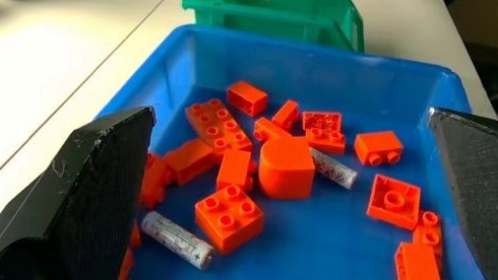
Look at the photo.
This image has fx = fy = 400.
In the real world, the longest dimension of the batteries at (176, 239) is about 2 inches.
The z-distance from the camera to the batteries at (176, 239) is 9 inches.
